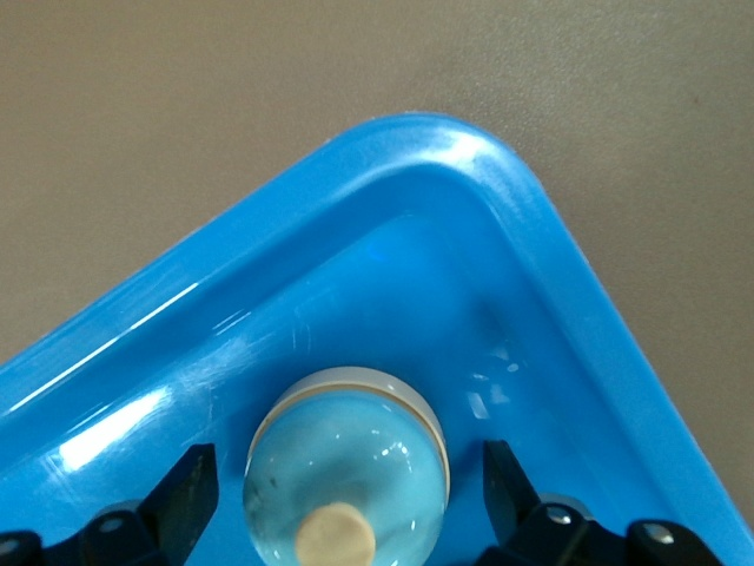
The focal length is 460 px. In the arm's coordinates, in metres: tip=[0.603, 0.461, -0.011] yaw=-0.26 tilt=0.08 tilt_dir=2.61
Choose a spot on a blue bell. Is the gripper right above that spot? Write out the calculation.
Blue bell: pixel (348, 471)
Spot straight below the gripper: (349, 451)
Error right in the image ~ 0.006 m
Error up in the image ~ 0.014 m, ignoring height (the point only appears below the landing spot because of the viewpoint)
Image right, in the arm's axes = (cos(yaw), sin(yaw)) = (cos(-0.26), sin(-0.26)) = (0.966, -0.257)
Image up, in the arm's axes = (-sin(yaw), cos(yaw)) = (0.257, 0.966)
Move = error right * image right + error up * image up = 0.006 * (0.966, -0.257) + 0.014 * (0.257, 0.966) = (0.009, 0.012) m
New position = tip + move = (0.603, 0.461) + (0.009, 0.012) = (0.612, 0.473) m
Distance to move = sqrt(0.009**2 + 0.012**2) = 0.015 m
Lined up (within 0.02 m)? 0.015 < 0.02, so yes
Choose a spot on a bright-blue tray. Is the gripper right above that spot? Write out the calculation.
Bright-blue tray: pixel (471, 159)
Spot straight below the gripper: (349, 451)
Error right in the image ~ 0.037 m
Error up in the image ~ 0.095 m
Image right, in the arm's axes = (cos(yaw), sin(yaw)) = (cos(-0.26), sin(-0.26)) = (0.966, -0.257)
Image up, in the arm's axes = (-sin(yaw), cos(yaw)) = (0.257, 0.966)
Move = error right * image right + error up * image up = 0.037 * (0.966, -0.257) + 0.095 * (0.257, 0.966) = (0.060, 0.082) m
New position = tip + move = (0.603, 0.461) + (0.060, 0.082) = (0.663, 0.543) m
Distance to move = sqrt(0.060**2 + 0.082**2) = 0.102 m
Lined up (within 0.02 m)? 0.102 >= 0.02, so no
